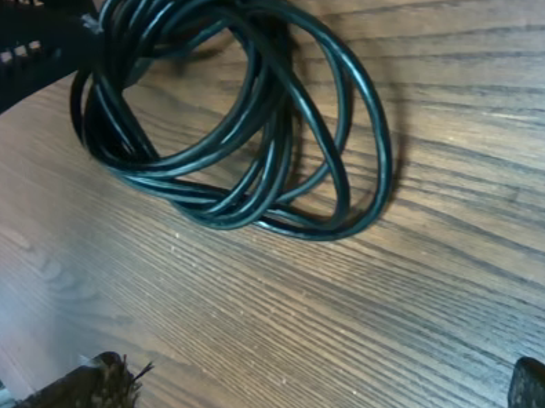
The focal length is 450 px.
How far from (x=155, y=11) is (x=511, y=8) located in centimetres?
14.0

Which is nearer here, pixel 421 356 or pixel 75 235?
pixel 421 356

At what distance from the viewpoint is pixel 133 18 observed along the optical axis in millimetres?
197

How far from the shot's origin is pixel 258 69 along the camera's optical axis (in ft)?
0.556

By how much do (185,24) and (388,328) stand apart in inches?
5.85

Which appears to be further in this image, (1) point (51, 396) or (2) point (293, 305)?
(2) point (293, 305)

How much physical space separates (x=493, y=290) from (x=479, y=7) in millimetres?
83

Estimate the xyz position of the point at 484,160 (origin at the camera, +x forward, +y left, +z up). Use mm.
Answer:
(125, -63, 13)

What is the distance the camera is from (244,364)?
0.762ft

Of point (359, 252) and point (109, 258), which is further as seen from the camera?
point (109, 258)

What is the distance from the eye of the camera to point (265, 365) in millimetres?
220

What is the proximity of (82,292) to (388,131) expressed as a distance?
317mm

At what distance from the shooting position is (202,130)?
0.728 feet

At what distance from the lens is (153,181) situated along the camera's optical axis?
193mm

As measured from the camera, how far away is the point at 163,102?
0.790 feet

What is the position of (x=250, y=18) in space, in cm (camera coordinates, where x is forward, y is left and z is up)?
(16.8, 0.7, 6.8)

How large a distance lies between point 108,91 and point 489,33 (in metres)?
0.151

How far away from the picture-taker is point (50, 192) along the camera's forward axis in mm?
384

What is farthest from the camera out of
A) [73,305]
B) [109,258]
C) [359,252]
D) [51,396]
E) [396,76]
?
[73,305]

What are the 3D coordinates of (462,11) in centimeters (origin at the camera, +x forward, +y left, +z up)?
(12.3, -5.5, 5.5)

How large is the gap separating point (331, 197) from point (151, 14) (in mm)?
108

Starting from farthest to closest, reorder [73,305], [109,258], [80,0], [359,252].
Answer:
[73,305]
[109,258]
[80,0]
[359,252]

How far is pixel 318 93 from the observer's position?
0.166m
